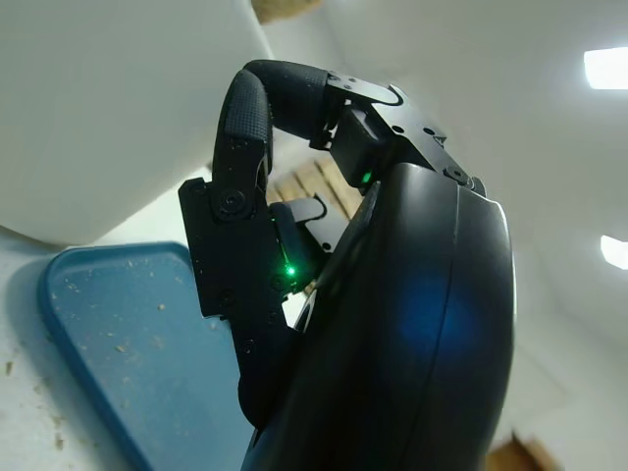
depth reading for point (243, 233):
75 mm
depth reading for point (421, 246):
61 mm
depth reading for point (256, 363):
70 mm
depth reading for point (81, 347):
154 mm
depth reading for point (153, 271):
244 mm
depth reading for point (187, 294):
270 mm
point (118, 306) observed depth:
191 mm
